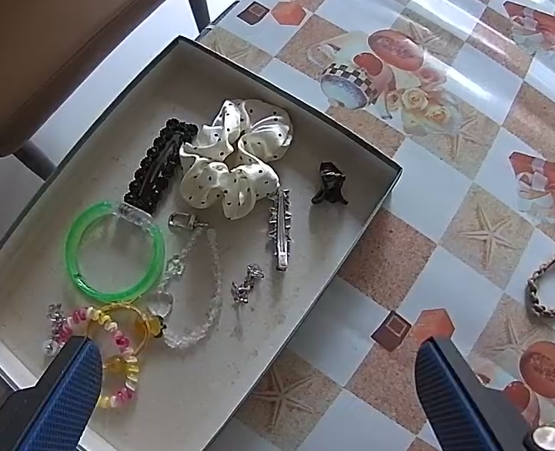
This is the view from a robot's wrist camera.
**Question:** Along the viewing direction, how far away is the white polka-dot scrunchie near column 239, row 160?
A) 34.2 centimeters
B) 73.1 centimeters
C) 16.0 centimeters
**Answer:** A)

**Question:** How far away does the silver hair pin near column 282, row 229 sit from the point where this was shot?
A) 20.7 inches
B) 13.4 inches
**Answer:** B)

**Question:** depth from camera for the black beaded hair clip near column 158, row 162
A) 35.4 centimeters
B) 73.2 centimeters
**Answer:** A)

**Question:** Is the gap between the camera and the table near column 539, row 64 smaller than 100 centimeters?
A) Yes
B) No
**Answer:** A)

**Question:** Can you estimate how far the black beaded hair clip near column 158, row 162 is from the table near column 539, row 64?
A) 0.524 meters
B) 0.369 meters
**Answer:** B)

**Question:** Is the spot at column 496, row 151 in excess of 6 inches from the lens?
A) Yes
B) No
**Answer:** A)

